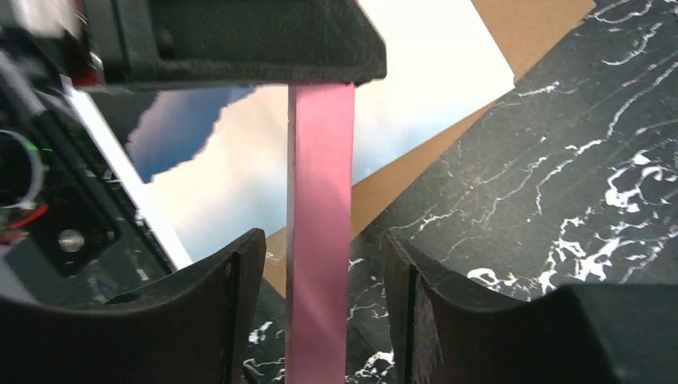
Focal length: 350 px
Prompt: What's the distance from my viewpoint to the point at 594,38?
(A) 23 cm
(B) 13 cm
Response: A

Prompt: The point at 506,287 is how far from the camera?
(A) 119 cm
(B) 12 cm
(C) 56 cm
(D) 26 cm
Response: D

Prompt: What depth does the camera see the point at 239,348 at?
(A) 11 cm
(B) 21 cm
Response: A

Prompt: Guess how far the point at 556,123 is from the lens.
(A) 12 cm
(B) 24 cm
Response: B

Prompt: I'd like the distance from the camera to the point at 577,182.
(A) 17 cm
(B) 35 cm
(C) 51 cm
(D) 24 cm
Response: D

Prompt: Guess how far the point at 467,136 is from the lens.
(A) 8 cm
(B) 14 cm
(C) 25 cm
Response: C

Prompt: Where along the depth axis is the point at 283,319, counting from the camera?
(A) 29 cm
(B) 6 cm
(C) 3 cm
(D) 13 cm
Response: A

